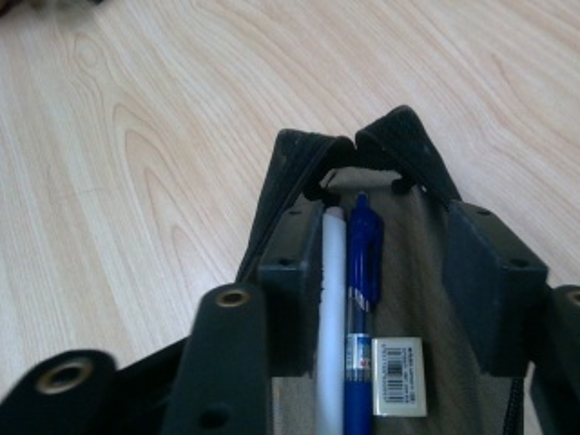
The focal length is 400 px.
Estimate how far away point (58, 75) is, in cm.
30.4
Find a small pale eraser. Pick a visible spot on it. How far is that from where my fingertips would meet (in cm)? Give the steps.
Where the fingertips would meet: at (376, 240), depth ≈ 11.2 cm
Small pale eraser: at (397, 352), depth ≈ 17.6 cm
Forward = object depth − fingertip depth = 17.6 − 11.2 = 6.4 cm
Right of the fingertips ≈ 1.5 cm
Down from the fingertips ≈ 5.4 cm
Straight-line distance = √(forward² + right² + down²) = √(6.4² + 1.5² + 5.4²) = 8.5 cm
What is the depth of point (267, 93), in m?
0.265
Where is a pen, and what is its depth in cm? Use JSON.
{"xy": [367, 223], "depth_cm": 20.6}
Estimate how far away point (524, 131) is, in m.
0.226
